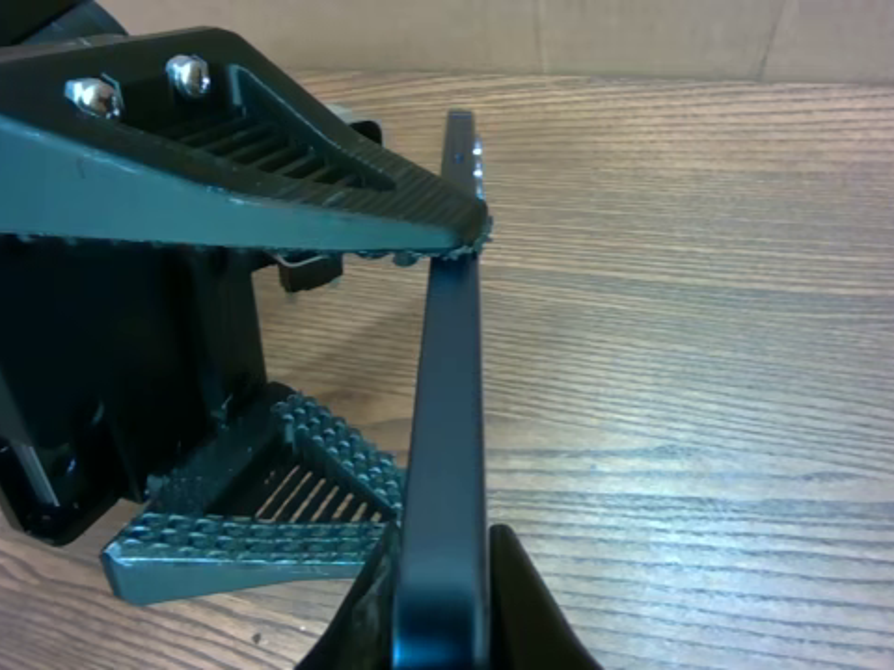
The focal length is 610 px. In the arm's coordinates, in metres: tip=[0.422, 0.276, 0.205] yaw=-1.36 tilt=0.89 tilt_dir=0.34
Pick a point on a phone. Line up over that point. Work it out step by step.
Phone: at (444, 427)
Where the gripper would land: (464, 554)
Error right in the image ≈ 0.003 m
Error up in the image ≈ 0.011 m
Image right, in the arm's axes = (cos(yaw), sin(yaw)) = (cos(-1.36), sin(-1.36)) = (0.209, -0.978)
Image up, in the arm's axes = (-sin(yaw), cos(yaw)) = (0.978, 0.209)
Move = error right · image right + error up · image up = 0.003 · (0.209, -0.978) + 0.011 · (0.978, 0.209) = (0.011, -0.001) m
Goal = tip + move = (0.422, 0.276) + (0.011, -0.001) = (0.433, 0.275) m
Length of the move = √(0.011² + (-0.001)²) = 0.011 m
Lined up to begin with (within 0.02 m)? 0.011 < 0.02, so yes
